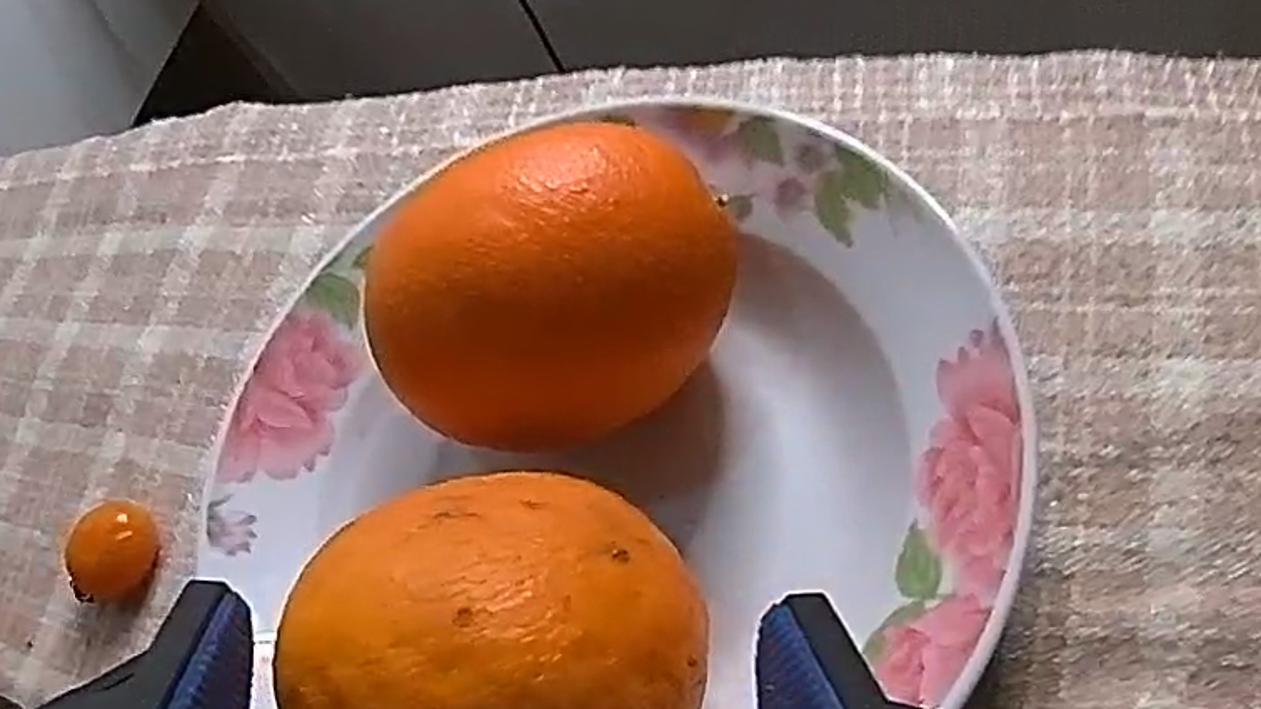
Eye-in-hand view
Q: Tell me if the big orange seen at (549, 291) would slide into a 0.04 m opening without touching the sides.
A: No.
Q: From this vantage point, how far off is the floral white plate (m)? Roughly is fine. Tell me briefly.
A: I'd say 0.19 m.
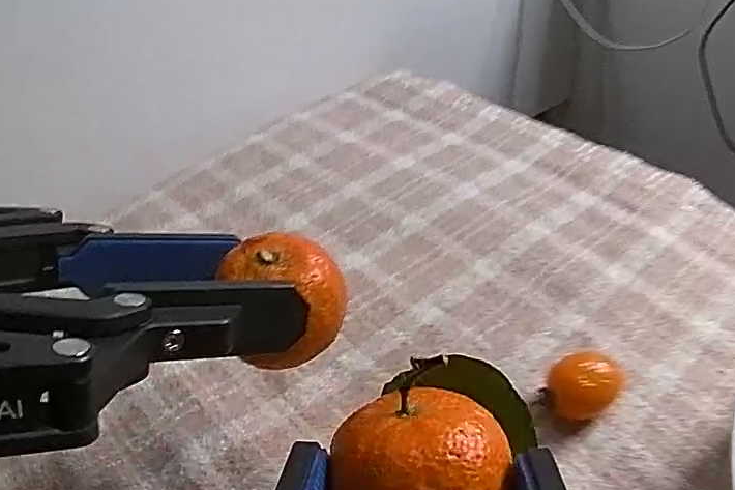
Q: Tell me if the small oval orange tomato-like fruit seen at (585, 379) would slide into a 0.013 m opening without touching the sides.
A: No.
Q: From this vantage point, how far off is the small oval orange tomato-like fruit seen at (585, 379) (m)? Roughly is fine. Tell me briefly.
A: I'd say 0.22 m.
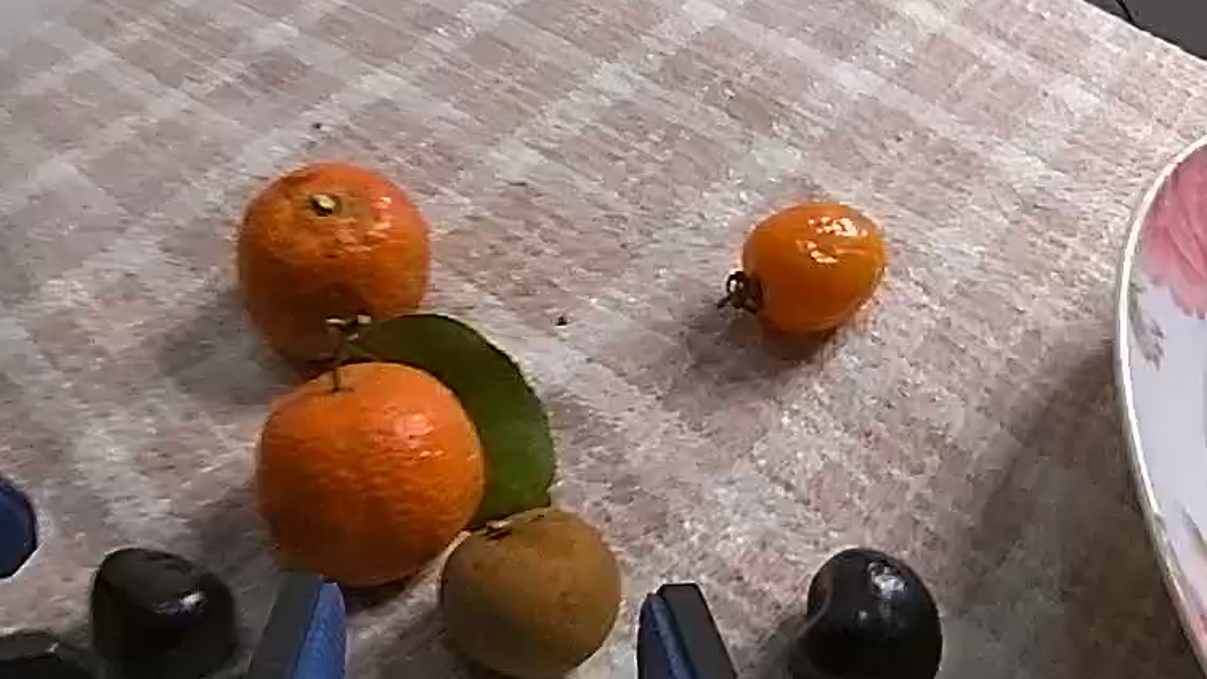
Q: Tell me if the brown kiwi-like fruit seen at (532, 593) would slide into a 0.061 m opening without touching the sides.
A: Yes.
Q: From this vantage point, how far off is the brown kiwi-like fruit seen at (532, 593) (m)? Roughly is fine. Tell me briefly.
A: I'd say 0.14 m.
